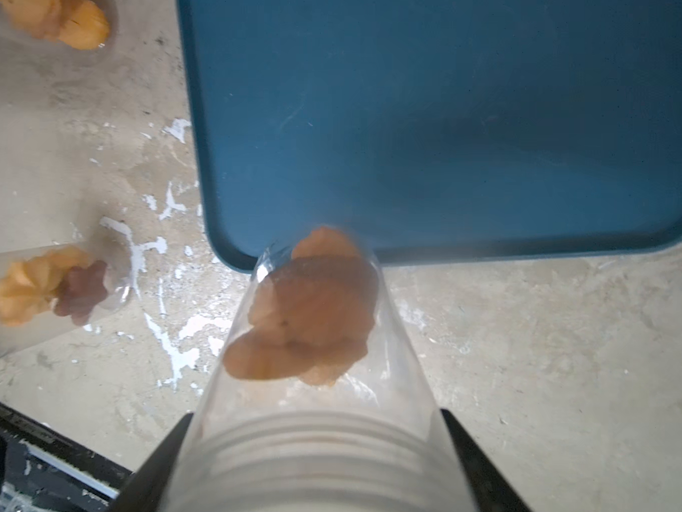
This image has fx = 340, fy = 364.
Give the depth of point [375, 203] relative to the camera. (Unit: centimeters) 23.4 cm.
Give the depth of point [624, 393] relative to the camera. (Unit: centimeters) 23.1 cm.
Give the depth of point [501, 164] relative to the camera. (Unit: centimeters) 21.6 cm.
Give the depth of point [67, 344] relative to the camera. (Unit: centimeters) 31.2 cm.
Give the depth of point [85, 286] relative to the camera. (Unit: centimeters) 25.1 cm.
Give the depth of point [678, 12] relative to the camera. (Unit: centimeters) 18.9 cm.
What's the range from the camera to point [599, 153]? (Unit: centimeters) 20.6 cm.
